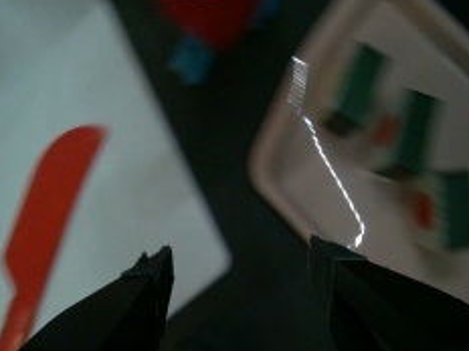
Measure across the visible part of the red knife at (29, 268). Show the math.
Real size ≈ 3.5 cm
Opposite edges: (5, 260), (47, 275)
Apparent size = √((47 − 5)² + (275 − 260)²) = 45 px
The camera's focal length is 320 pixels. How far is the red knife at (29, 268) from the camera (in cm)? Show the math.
Distance from the camera = focal length × real size ÷ apparent size = 320 × 3.5 ÷ 45 = 24.9 cm
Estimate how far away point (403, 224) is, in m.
0.225
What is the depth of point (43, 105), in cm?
24.0
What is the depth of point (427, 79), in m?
0.222
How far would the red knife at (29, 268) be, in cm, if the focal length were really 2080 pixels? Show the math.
Distance from the camera = focal length × real size ÷ apparent size = 2080 × 3.5 ÷ 45 = 161.8 cm
